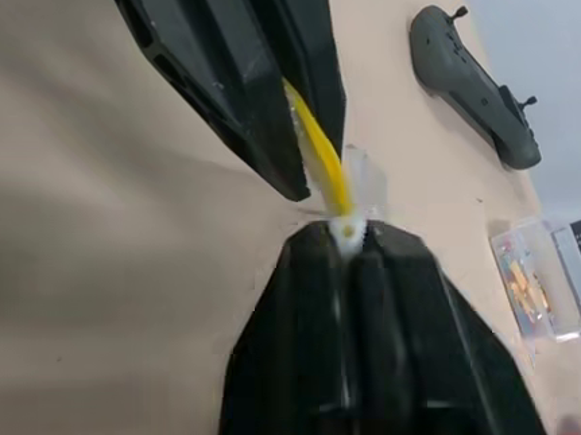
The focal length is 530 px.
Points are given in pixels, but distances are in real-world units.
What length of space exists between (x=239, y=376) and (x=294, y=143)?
4.9 centimetres

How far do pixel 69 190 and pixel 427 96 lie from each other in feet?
1.192

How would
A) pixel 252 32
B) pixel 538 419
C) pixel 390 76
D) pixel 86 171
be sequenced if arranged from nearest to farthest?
pixel 538 419
pixel 252 32
pixel 86 171
pixel 390 76

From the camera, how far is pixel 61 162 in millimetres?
152

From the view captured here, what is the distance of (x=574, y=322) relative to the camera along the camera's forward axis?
1.526 ft

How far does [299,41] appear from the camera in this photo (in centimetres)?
9.4

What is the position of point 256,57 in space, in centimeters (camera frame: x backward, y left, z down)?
(-9.1, 0.6, -2.8)

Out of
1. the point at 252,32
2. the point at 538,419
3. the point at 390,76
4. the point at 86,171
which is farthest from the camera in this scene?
the point at 390,76

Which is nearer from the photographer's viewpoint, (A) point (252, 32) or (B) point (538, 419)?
(B) point (538, 419)

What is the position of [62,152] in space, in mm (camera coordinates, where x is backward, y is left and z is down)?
(-153, 66, -19)

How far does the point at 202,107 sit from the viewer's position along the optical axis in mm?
94

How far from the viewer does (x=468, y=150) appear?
1.593 ft

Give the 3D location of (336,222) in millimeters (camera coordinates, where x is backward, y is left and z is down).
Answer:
(-85, -7, 1)

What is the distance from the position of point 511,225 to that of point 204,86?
472mm

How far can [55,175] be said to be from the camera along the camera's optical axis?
5.86 inches

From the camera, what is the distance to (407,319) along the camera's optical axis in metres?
0.066

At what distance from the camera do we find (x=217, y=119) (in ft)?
0.310

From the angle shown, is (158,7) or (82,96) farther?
(82,96)

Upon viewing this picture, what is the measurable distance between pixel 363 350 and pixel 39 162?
118mm

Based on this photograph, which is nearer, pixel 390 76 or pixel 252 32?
pixel 252 32

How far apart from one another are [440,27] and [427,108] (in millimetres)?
71

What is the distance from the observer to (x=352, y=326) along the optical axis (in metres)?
0.068

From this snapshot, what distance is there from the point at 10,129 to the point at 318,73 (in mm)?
94
